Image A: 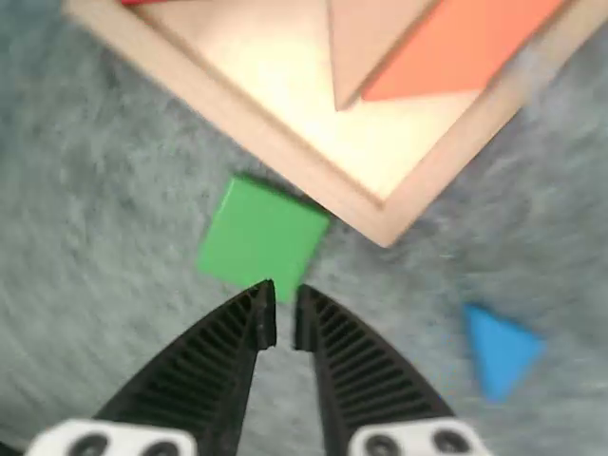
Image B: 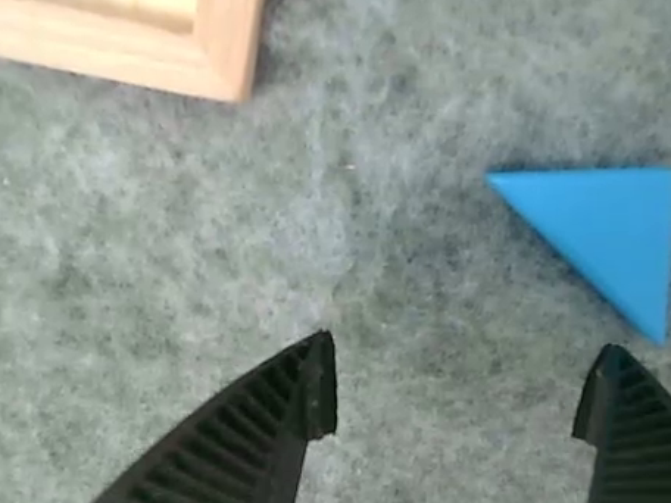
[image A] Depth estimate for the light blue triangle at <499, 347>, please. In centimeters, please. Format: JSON {"estimate_cm": 16.7}
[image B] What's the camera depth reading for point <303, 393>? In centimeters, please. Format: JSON {"estimate_cm": 11.4}
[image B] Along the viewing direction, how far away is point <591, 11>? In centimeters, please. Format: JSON {"estimate_cm": 11.7}
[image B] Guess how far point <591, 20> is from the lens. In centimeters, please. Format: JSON {"estimate_cm": 11.8}
